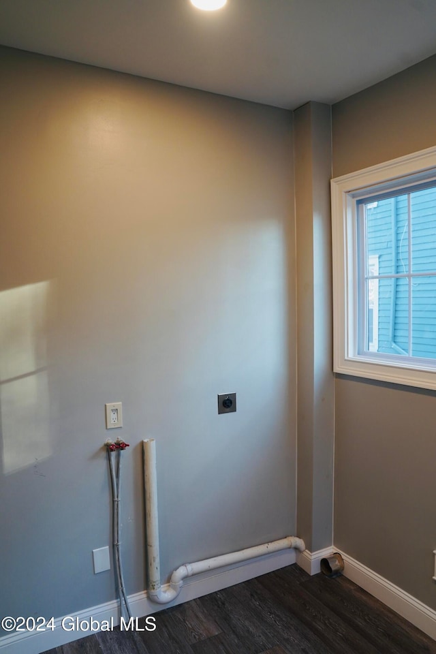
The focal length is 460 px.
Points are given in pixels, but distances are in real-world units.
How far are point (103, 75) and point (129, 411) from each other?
60.2 inches

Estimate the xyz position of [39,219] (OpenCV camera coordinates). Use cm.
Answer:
(-76, -46, 193)

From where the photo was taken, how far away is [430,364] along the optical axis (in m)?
2.13

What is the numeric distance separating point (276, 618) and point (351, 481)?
77 centimetres

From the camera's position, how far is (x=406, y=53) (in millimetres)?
1949

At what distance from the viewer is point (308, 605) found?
88.7 inches

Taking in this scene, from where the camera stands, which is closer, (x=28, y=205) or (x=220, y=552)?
(x=28, y=205)

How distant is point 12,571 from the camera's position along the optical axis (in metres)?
1.92

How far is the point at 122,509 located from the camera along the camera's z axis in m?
2.15

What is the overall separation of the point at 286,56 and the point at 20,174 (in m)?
1.24

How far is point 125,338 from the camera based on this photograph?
2123 millimetres

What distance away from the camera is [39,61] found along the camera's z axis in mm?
1912

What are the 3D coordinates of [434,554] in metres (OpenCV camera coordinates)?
(0.97, 1.03, 2.05)

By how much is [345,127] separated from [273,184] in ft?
1.55

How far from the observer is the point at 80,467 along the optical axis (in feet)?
6.72

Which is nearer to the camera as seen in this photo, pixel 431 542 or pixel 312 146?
pixel 431 542

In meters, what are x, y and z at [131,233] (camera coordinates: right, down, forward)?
(-0.40, -0.44, 2.12)

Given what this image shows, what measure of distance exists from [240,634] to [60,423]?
1255 millimetres

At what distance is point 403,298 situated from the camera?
227 cm

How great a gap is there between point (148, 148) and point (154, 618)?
224cm
